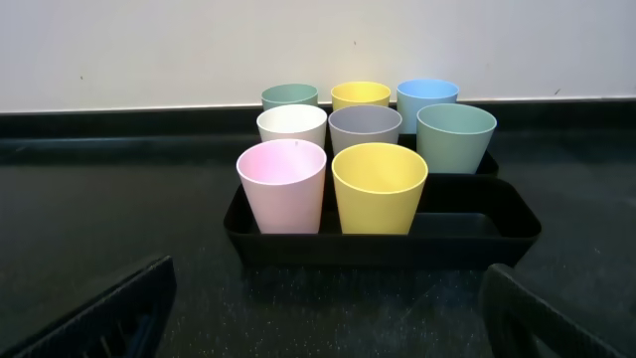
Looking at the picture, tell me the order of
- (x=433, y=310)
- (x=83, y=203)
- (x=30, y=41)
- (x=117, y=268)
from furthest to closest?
1. (x=30, y=41)
2. (x=83, y=203)
3. (x=117, y=268)
4. (x=433, y=310)

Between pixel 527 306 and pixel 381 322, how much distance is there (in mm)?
189

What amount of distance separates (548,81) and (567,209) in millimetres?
205

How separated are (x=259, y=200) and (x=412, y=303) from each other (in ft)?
0.48

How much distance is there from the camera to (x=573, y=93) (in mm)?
446

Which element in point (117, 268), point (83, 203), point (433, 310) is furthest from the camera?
point (83, 203)

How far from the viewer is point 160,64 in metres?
0.49

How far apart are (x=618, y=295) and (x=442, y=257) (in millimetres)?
132

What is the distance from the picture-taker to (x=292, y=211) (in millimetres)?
267

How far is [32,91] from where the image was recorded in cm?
52.6

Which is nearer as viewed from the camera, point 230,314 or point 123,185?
point 230,314

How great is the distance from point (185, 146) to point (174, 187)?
0.12m

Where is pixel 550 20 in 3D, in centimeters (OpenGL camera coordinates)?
(30.1, 20.1, -40.2)

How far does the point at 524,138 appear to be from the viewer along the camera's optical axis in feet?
1.56

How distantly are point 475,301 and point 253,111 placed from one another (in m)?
0.38

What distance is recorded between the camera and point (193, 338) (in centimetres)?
23.9

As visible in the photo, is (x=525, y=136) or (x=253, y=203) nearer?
(x=253, y=203)

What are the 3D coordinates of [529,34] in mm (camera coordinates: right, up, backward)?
(283, 189, -414)

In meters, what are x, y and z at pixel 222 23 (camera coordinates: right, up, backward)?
(-0.125, 0.219, -0.449)

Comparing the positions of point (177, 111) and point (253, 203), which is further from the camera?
point (177, 111)

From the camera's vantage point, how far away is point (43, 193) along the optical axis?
1.379ft

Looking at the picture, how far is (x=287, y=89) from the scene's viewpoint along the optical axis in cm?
44.8

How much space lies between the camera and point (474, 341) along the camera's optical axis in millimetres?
224
